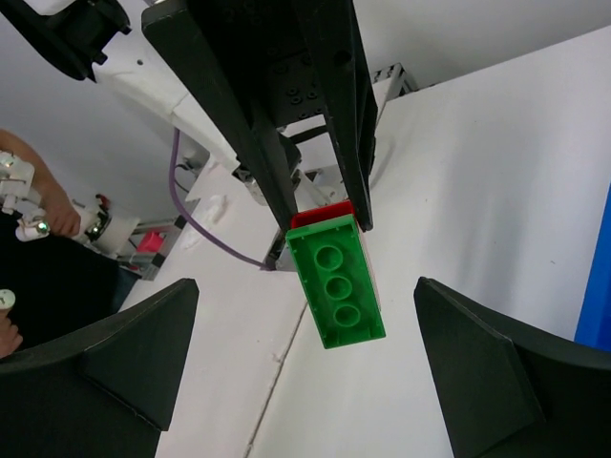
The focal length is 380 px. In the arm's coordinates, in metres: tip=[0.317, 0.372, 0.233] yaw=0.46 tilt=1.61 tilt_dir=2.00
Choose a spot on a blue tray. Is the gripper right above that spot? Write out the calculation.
Blue tray: at (593, 333)
Spot straight below the gripper: (376, 342)
Offset right in the image ≈ 0.091 m
Offset up in the image ≈ 0.019 m
Image right, in the arm's axes = (cos(yaw), sin(yaw)) = (cos(0.46), sin(0.46)) = (0.896, 0.444)
Image up, in the arm's axes = (-sin(yaw), cos(yaw)) = (-0.444, 0.896)
Move = offset right × image right + offset up × image up = 0.091 × (0.896, 0.444) + 0.019 × (-0.444, 0.896) = (0.073, 0.057) m
New position = tip + move = (0.317, 0.372) + (0.073, 0.057) = (0.390, 0.429) m
Length of the move = √(0.073² + 0.057²) = 0.093 m
Lined up (within 0.02 m)? 0.093 ≥ 0.02, so no
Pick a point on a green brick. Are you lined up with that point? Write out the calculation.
Green brick: at (327, 253)
Spot straight below the gripper: (376, 342)
Offset right in the image ≈ 0.004 m
Offset up in the image ≈ 0.026 m
Image right, in the arm's axes = (cos(yaw), sin(yaw)) = (cos(0.46), sin(0.46)) = (0.896, 0.444)
Image up, in the arm's axes = (-sin(yaw), cos(yaw)) = (-0.444, 0.896)
Move = offset right × image right + offset up × image up = 0.004 × (0.896, 0.444) + 0.026 × (-0.444, 0.896) = (-0.008, 0.025) m
New position = tip + move = (0.317, 0.372) + (-0.008, 0.025) = (0.309, 0.397) m
Length of the move = √((-0.008)² + 0.025²) = 0.026 m
Lined up (within 0.02 m)? 0.026 ≥ 0.02, so no
